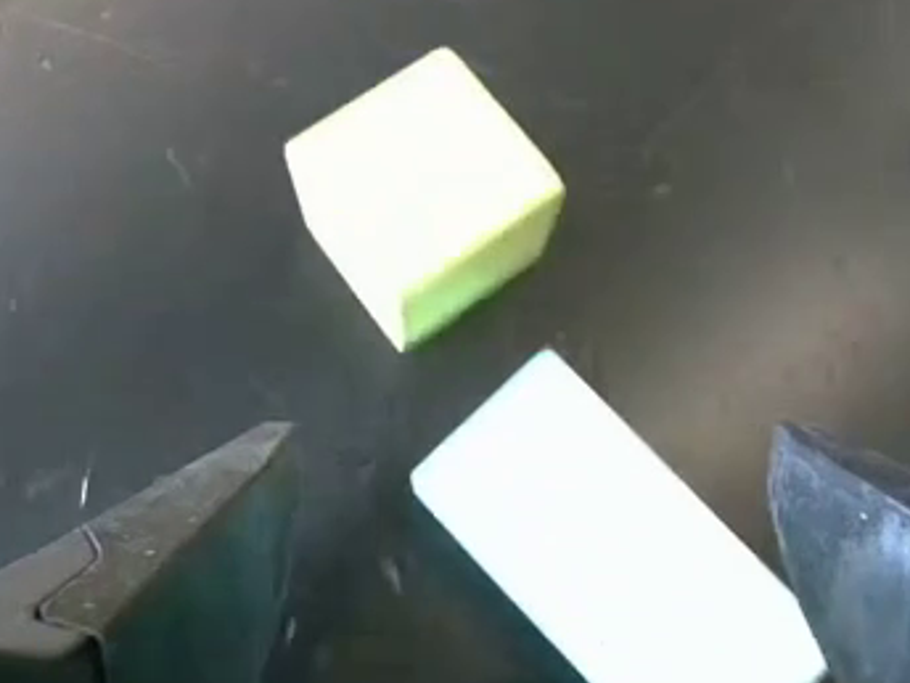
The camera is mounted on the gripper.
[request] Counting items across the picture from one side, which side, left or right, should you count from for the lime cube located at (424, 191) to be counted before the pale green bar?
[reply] left
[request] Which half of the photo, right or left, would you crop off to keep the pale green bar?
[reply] left
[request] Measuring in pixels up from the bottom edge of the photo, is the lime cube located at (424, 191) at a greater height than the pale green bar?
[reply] yes
